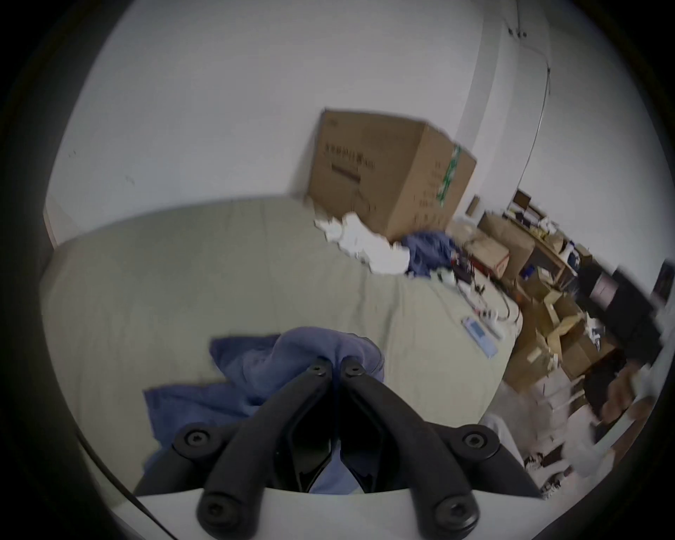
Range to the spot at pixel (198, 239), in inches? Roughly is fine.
21 inches

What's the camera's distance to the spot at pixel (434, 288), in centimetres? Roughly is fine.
62 centimetres

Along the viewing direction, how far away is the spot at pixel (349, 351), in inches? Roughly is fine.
4 inches

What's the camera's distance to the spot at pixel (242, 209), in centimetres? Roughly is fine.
74 centimetres

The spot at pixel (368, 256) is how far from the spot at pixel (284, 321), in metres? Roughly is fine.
0.34 metres

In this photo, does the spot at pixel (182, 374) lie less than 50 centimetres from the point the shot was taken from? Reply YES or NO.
YES

